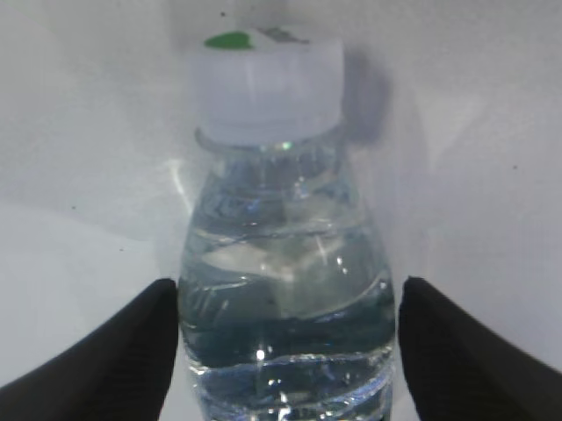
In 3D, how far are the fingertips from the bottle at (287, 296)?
1.1 centimeters.
